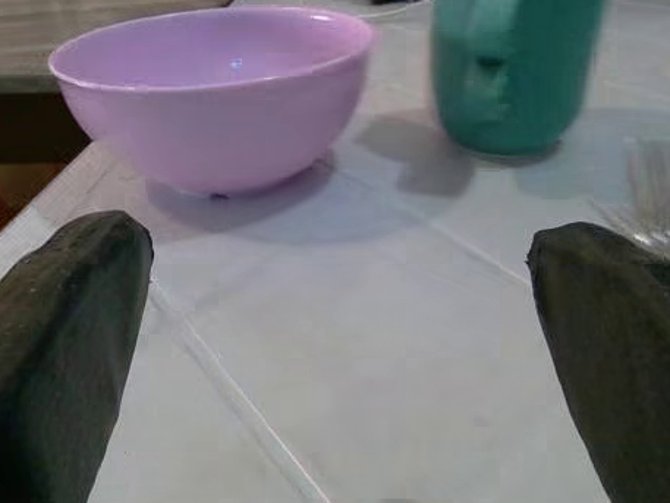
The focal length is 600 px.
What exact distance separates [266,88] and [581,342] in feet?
0.519

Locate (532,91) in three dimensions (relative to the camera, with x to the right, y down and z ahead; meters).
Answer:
(0.086, -0.069, 0.258)

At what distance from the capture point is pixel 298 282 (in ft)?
0.708

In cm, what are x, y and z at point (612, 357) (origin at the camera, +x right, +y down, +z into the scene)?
(3.6, 1.4, 7.9)

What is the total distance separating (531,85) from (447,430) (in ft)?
0.531

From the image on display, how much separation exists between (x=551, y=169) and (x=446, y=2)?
92 mm

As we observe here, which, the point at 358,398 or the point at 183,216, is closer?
the point at 358,398

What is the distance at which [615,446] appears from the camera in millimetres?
79

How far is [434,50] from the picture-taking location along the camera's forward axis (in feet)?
0.925

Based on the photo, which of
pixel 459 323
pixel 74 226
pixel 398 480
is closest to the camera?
pixel 74 226

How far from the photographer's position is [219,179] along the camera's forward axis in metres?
0.251

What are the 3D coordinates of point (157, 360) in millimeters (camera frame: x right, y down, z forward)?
(-56, 34, 185)

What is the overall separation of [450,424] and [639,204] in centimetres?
14.6

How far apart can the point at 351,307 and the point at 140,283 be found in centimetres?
11.7

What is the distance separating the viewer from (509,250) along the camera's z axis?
0.229m

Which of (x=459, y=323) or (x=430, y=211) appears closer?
(x=459, y=323)

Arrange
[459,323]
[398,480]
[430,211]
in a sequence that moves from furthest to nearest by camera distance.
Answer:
[430,211] → [459,323] → [398,480]

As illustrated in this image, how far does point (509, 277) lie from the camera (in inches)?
8.51

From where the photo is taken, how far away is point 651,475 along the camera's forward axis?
0.234 ft

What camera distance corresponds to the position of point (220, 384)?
175mm

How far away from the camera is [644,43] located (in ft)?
1.516
